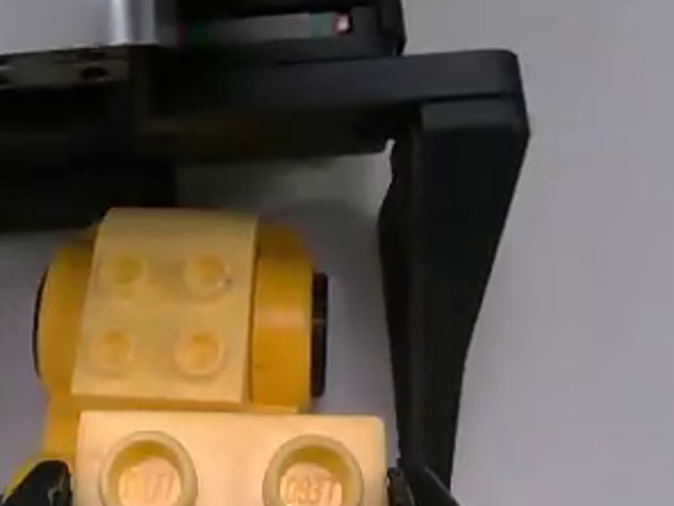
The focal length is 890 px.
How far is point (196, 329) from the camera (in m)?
0.167
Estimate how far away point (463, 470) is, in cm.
18.8
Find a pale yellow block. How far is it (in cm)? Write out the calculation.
Pixel: (167, 299)
Edge pixels: (85, 301), (249, 311)
Size in pixels = sqrt((249 - 85)^2 + (311 - 301)^2) = 164 px
Actual size: about 3.2 cm
Distance from the camera = focal length * actual size / size in pixels = 890 * 3.2 / 164 = 17.4 cm
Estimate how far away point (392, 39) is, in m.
0.162
